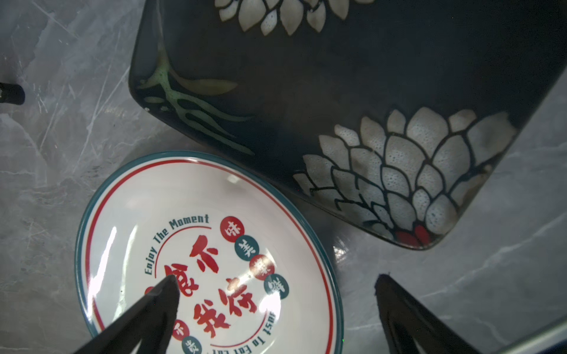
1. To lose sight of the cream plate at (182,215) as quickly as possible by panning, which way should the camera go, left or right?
Right.
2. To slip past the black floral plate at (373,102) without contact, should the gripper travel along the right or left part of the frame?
Left.
